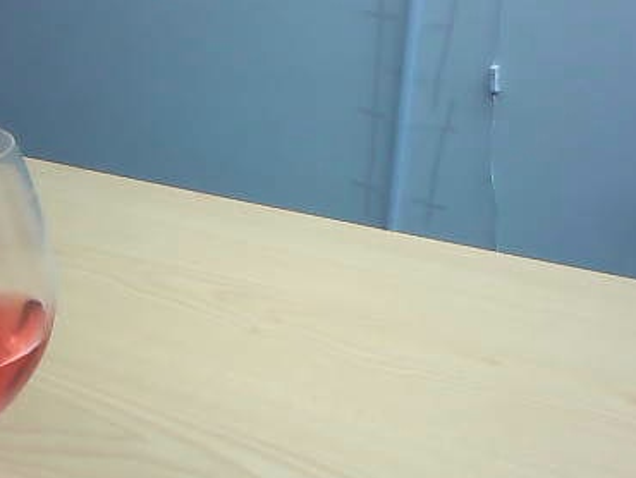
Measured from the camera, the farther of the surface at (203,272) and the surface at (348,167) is the surface at (348,167).
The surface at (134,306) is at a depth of 57.8 centimetres.
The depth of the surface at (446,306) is 59.8 centimetres.
